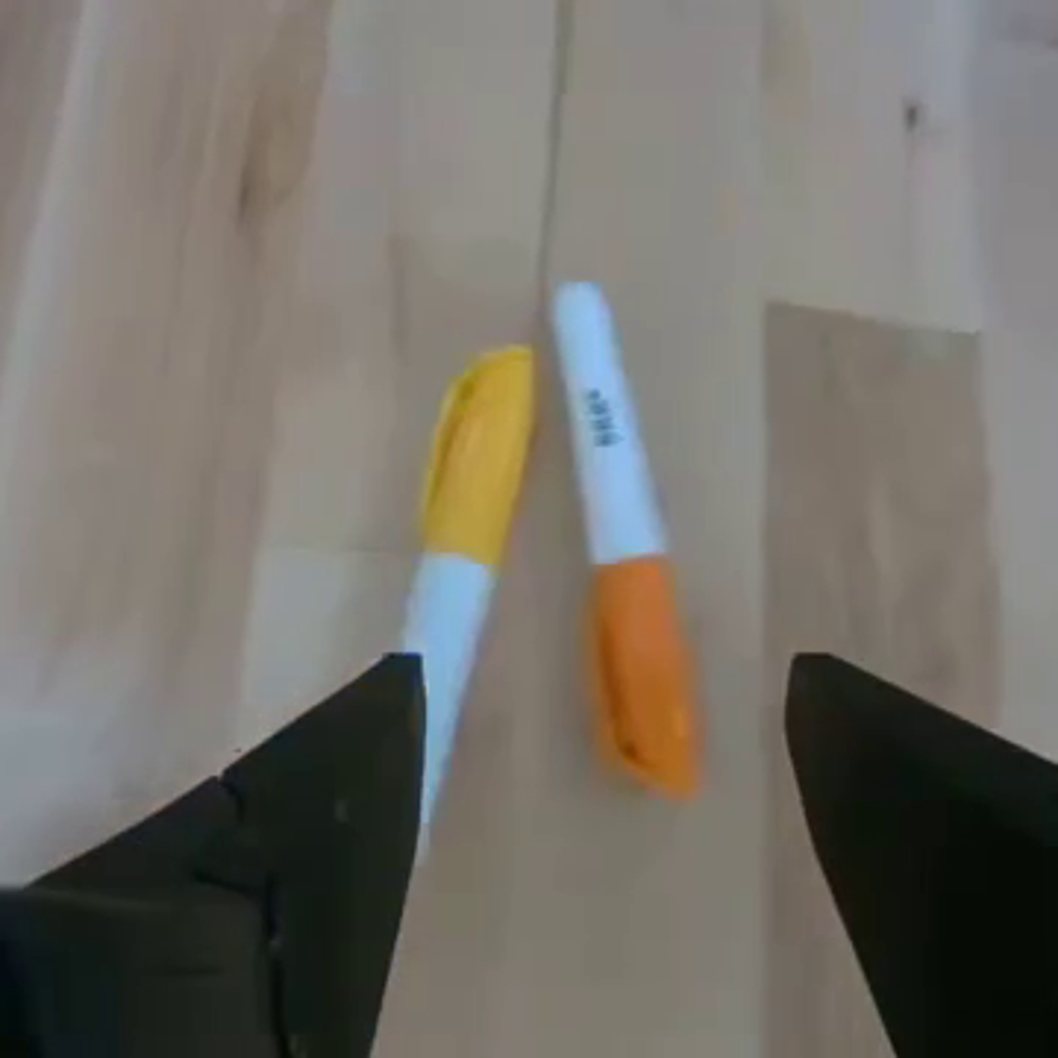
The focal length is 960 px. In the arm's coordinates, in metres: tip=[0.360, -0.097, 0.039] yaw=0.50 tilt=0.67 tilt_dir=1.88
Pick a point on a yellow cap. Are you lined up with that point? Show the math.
Yellow cap: at (474, 442)
Where the gripper would land, going straight down: (548, 744)
Error right in the picture ≈ -0.014 m
Error up in the picture ≈ 0.047 m
Picture right, in the arm's axes = (cos(yaw), sin(yaw)) = (cos(0.50), sin(0.50)) = (0.878, 0.479)
Picture up, in the arm's axes = (-sin(yaw), cos(yaw)) = (-0.479, 0.878)
Move = error right × picture right + error up × picture up = -0.014 × (0.878, 0.479) + 0.047 × (-0.479, 0.878) = (-0.035, 0.035) m
Target = tip + move = (0.360, -0.097) + (-0.035, 0.035) = (0.325, -0.062) m
Length of the move = √((-0.035)² + 0.035²) = 0.049 m
Lined up (within 0.02 m)? 0.049 ≥ 0.02, so no
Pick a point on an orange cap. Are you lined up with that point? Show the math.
Orange cap: at (633, 662)
Where the gripper would land, going straight down: (548, 744)
Error right in the picture ≈ 0.013 m
Error up in the picture ≈ 0.013 m
Picture right, in the arm's axes = (cos(yaw), sin(yaw)) = (cos(0.50), sin(0.50)) = (0.878, 0.479)
Picture up, in the arm's axes = (-sin(yaw), cos(yaw)) = (-0.479, 0.878)
Move = error right × picture right + error up × picture up = 0.013 × (0.878, 0.479) + 0.013 × (-0.479, 0.878) = (0.005, 0.018) m
Target = tip + move = (0.360, -0.097) + (0.005, 0.018) = (0.365, -0.079) m
Length of the move = √(0.005² + 0.018²) = 0.019 m
Lined up (within 0.02 m)? 0.019 < 0.02, so yes
